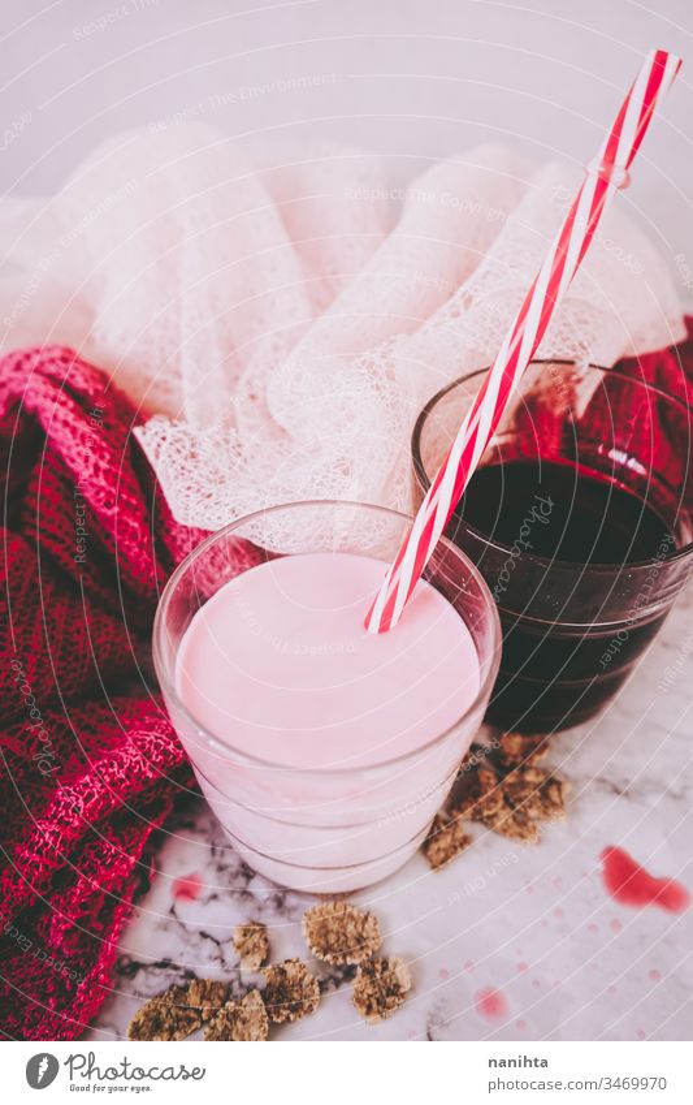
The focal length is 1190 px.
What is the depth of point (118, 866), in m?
0.320
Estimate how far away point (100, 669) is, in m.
0.360
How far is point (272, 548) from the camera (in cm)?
34.9
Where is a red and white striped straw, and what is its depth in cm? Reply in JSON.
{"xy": [525, 335], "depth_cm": 29.0}
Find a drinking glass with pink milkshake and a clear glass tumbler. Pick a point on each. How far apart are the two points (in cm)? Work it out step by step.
Drinking glass with pink milkshake: pixel (321, 689), depth ≈ 31.2 cm
Clear glass tumbler: pixel (321, 802), depth ≈ 28.7 cm
Gap in the image plane ≈ 2.4 cm
Depth gap = 31.2 - 28.7 = 2.5 cm
Distance = √(gap in the image plane² + depth gap²) = √(2.4² + 2.5²) = 3.5 cm
